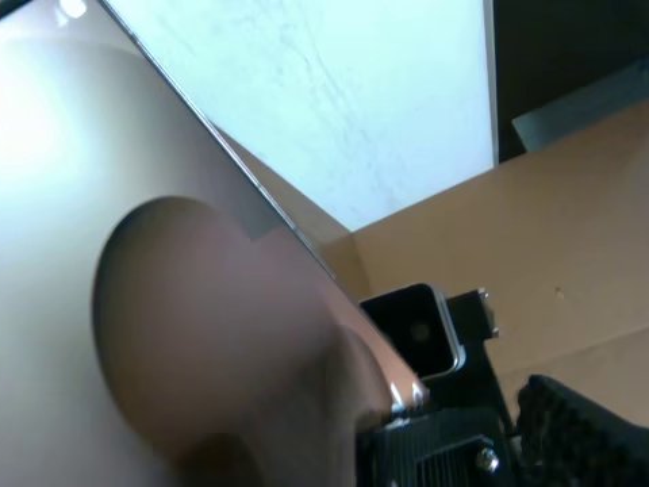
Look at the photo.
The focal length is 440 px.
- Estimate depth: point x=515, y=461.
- 14.7 centimetres
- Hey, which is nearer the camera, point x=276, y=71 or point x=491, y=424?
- point x=491, y=424
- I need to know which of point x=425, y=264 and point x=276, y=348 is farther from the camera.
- point x=425, y=264
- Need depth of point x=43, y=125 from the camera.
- 5.6 centimetres
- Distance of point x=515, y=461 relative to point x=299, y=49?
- 44.6 centimetres
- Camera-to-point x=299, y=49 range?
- 47.7 centimetres
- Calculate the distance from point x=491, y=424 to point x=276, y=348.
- 9.8 centimetres
